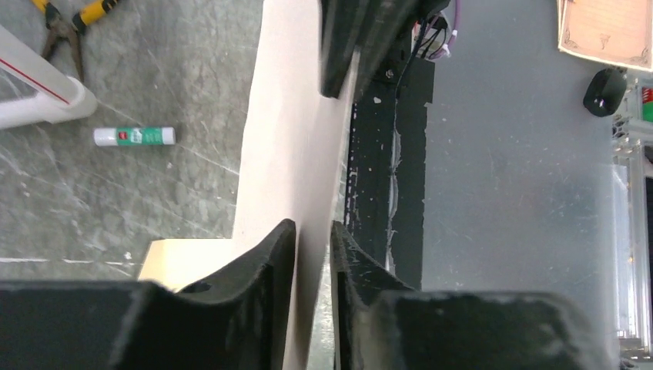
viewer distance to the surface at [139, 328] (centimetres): 3
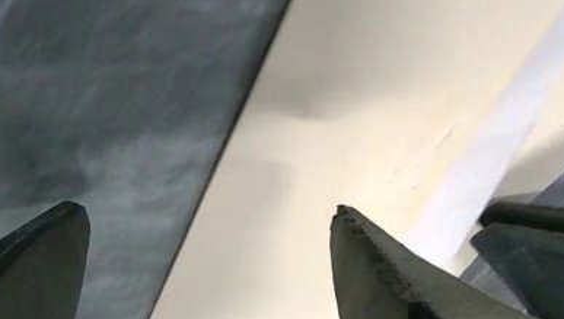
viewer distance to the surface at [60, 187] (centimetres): 15
